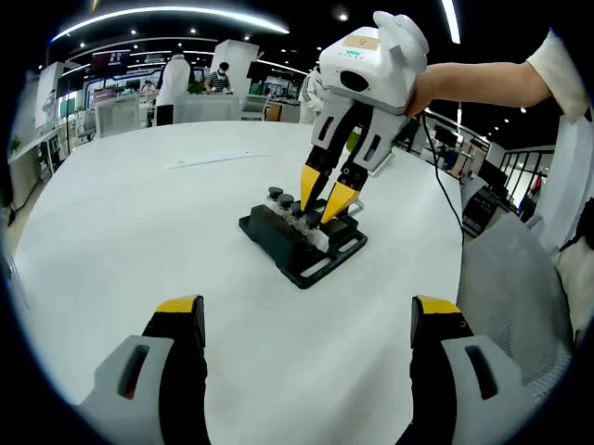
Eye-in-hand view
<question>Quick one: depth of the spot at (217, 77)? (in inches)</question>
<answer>113.0</answer>
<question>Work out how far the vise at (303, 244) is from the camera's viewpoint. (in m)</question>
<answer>0.205</answer>
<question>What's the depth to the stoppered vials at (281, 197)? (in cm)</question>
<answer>23.1</answer>
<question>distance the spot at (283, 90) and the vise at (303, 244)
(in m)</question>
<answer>6.476</answer>
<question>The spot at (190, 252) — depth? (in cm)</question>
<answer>20.4</answer>
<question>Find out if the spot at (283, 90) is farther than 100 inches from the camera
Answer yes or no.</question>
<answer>yes</answer>
